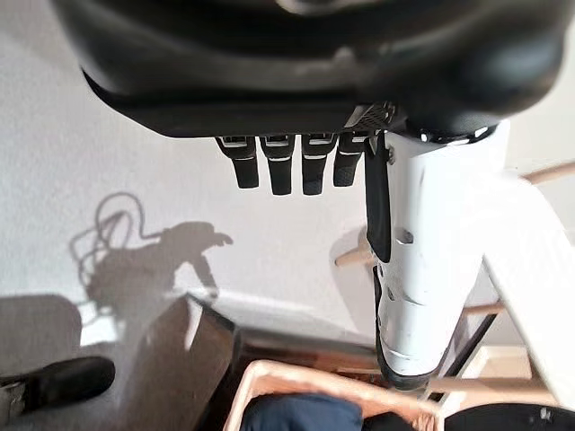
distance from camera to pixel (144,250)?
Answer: 56.3 centimetres
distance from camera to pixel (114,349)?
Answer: 49.3 centimetres
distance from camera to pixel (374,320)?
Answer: 79.5 centimetres
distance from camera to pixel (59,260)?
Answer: 49.4 centimetres
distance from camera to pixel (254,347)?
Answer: 25.7 centimetres
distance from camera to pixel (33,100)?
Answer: 55.0 centimetres
